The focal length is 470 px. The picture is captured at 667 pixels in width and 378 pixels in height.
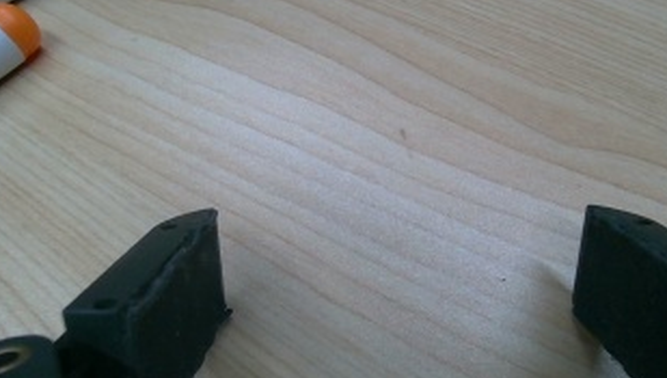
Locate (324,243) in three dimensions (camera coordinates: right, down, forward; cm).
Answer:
(-0.2, 1.3, 10.9)

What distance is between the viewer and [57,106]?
0.442 feet

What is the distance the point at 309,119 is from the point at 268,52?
0.094 ft

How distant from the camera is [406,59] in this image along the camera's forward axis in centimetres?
13.8

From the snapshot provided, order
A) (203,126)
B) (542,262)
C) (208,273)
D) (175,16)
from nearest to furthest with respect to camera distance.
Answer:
(208,273)
(542,262)
(203,126)
(175,16)

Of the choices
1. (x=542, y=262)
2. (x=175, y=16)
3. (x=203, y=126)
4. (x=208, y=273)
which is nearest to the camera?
(x=208, y=273)

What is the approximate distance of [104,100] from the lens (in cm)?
13.5

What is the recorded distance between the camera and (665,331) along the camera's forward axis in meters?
0.062

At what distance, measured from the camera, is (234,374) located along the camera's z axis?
9.5 centimetres

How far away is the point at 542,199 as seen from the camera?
4.41 inches

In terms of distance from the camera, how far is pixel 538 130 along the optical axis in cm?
12.3

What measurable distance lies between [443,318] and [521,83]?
0.239 ft

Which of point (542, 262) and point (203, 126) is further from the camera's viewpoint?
point (203, 126)

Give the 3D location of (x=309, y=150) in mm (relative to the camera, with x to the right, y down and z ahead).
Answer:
(-6, -10, 123)

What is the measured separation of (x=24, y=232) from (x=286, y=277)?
2.52 inches

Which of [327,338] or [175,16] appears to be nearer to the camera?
[327,338]

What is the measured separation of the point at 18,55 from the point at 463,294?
136mm

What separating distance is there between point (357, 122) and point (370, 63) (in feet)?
0.072

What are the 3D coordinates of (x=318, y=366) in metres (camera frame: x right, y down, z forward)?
(-0.003, 0.036, 0.095)

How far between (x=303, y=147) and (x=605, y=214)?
7.3 centimetres

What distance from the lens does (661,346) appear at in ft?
0.207

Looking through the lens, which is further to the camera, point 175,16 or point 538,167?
point 175,16

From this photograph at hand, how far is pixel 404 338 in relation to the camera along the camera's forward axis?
0.097 metres
